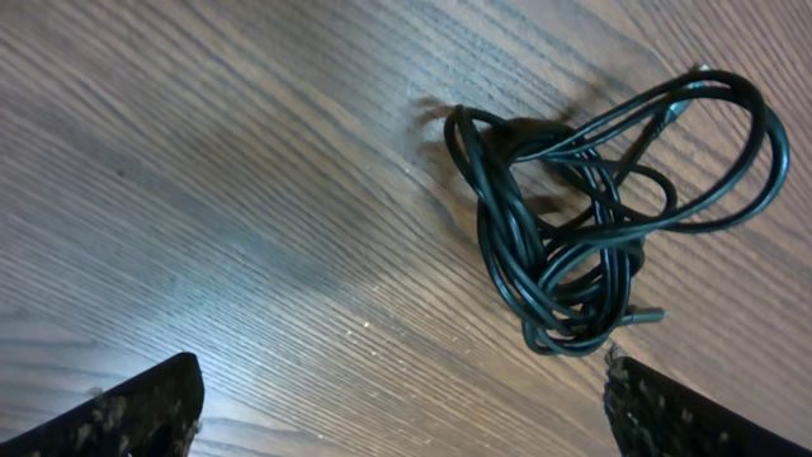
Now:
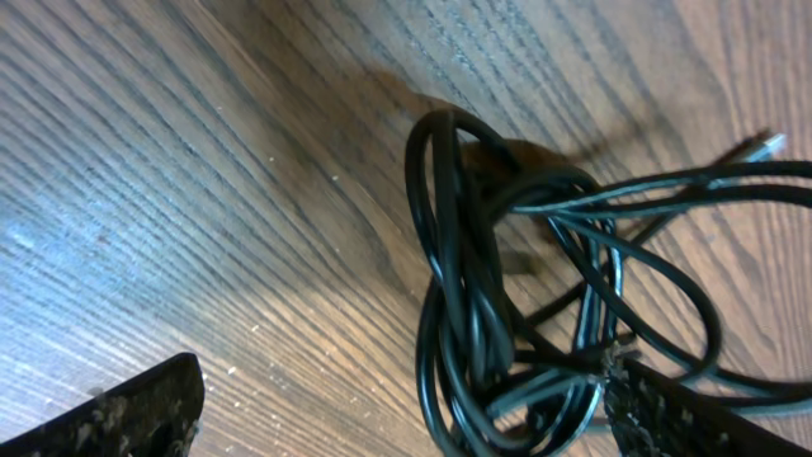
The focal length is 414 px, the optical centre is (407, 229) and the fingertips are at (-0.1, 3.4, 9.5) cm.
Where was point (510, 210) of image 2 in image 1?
[517, 157]
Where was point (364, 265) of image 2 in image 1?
[437, 227]
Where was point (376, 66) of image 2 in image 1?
[415, 97]
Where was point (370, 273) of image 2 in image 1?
[442, 232]
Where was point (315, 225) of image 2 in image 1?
[401, 204]
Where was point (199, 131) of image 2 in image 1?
[326, 160]
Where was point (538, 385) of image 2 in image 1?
[569, 256]
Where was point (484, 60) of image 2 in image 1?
[477, 75]
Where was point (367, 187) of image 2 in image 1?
[427, 172]
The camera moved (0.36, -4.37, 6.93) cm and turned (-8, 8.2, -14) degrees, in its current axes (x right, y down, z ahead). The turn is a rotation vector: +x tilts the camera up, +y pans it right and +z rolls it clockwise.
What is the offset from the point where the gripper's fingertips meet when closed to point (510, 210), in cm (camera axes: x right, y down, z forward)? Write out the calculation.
In image 1: (517, 157)
Lens distortion: small
With the camera's turn undone = (517, 157) rotated by (8, -8.2, 14) degrees = (479, 121)
Parallax in y = 121 - 210 = -89 px
Pixels from centre = 121 - 229 = -108 px
Depth = (focal length * move down - pixels from centre * move ahead) / parallax = (414 * (-4.37) - (-108) * 6.93) / (-89) = (-1809.18 - (-748.44)) / (-89) = -1060.74 / (-89) = 11.9 cm
Right of the camera = (x - centre x) * depth / focal length = (510 - 407) * 11.9 / 414 = 3.0 cm
Down from the camera = (y - centre y) * depth / focal length = (210 - 229) * 11.9 / 414 = -0.5 cm
From the fingertips = (right, down, depth) - fingertips = (3.0, -0.5, 11.9) - (-0.1, 3.4, 9.5) = (3.1, -3.9, 2.4) cm
Between the fingers? no
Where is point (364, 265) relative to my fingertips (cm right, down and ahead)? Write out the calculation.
In image 1: (437, 227)
Lens distortion: small
With the camera's turn undone = (437, 227) rotated by (8, -8.2, 14) degrees = (385, 169)
Parallax in y = 169 - 265 = -96 px
Pixels from centre = 169 - 229 = -60 px
Depth = (focal length * move down - pixels from centre * move ahead) / parallax = (414 * (-4.37) - (-60) * 6.93) / (-96) = (-1809.18 - (-415.8)) / (-96) = -1393.38 / (-96) = 14.5 cm
Right of the camera = (x - centre x) * depth / focal length = (364 - 407) * 14.5 / 414 = -1.5 cm
Down from the camera = (y - centre y) * depth / focal length = (265 - 229) * 14.5 / 414 = 1.3 cm
From the fingertips = (right, down, depth) - fingertips = (-1.5, 1.3, 14.5) - (-0.1, 3.4, 9.5) = (-1.4, -2.1, 5.0) cm
Between the fingers? no
